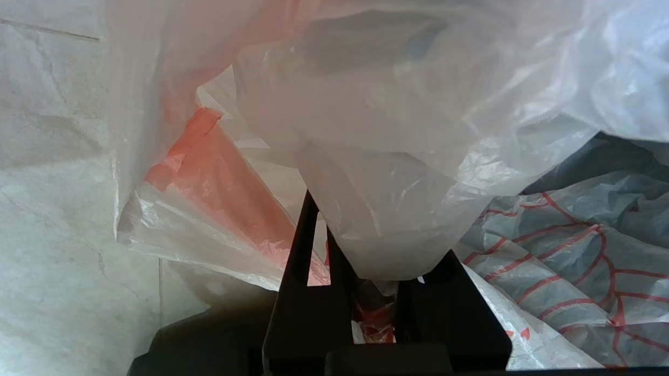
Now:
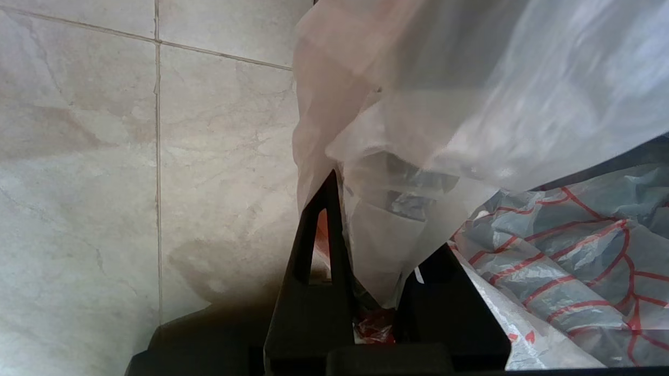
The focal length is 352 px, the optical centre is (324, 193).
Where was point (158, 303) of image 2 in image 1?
[159, 306]
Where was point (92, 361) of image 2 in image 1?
[94, 364]
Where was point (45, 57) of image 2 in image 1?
[50, 69]
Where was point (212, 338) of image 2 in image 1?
[212, 340]
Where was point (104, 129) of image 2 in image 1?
[106, 137]
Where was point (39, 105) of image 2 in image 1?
[44, 115]
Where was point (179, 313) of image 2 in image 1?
[179, 316]
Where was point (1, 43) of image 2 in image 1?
[9, 55]
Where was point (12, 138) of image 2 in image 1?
[17, 147]
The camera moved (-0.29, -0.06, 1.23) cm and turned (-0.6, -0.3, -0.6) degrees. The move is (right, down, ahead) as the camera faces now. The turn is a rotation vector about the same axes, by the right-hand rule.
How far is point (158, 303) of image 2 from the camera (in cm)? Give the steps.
Same point in image 1: (159, 306)
Lens distortion: small
Corrected for the turn = (159, 306) rotated by (0.6, 0.3, 0.6) degrees = (161, 300)
Parallax in x = 161 - 158 = 3 px, too small to triangulate
Depth ≈ 49.7 cm
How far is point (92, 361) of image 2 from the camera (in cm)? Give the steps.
Same point in image 1: (94, 364)
Lens distortion: small
Corrected for the turn = (94, 364) rotated by (0.6, 0.3, 0.6) degrees = (96, 357)
Parallax in x = 96 - 92 = 4 px, too small to triangulate
Depth ≈ 55.2 cm
